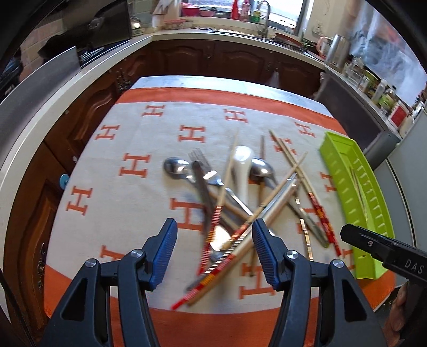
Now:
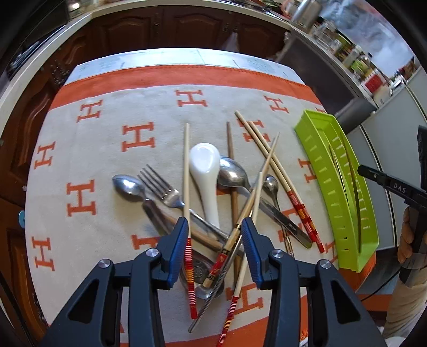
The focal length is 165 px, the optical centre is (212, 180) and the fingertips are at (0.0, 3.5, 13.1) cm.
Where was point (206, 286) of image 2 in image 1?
[223, 247]
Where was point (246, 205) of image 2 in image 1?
[271, 194]
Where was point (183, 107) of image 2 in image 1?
[229, 121]
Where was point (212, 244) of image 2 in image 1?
[238, 213]
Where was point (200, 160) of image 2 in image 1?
[238, 155]
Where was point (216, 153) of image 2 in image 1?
[251, 153]
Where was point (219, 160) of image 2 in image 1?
[253, 158]
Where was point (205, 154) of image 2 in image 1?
[242, 151]
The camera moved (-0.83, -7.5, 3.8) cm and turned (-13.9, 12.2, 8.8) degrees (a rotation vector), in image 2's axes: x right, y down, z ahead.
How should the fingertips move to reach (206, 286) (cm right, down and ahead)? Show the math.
Match in image 1: (223, 247)
Lens distortion: too large to triangulate
Estimated depth ~ 14.2 cm
Right of the camera ~ -0.6 cm
Down from the camera ~ 10.7 cm
Offset = (right, down, depth) - fingertips = (-0.6, 10.7, 14.2) - (0.0, 3.5, 13.1) = (-0.6, 7.2, 1.1) cm
Between the fingers? no
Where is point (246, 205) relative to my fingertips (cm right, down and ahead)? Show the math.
Match in image 1: (271, 194)
Lens distortion: small
Without the rotation = (271, 194) rotated by (13.9, -12.2, -8.8) degrees = (233, 148)
Disparity in y = 148 - 205 = -57 px
Pixels from centre = 148 - 180 = -32 px
Depth = (focal length * move down - pixels from centre * move ahead) / disparity = (165 * (-7.5) - (-32) * 3.8) / (-57) = (-1237.5 - (-121.6)) / (-57) = -1115.9 / (-57) = 19.6 cm
Right of the camera ~ 4.2 cm
Down from the camera ~ 3.1 cm
Offset = (right, down, depth) - fingertips = (4.2, 3.1, 19.6) - (0.0, 3.5, 13.1) = (4.2, -0.4, 6.5) cm
Between the fingers? no
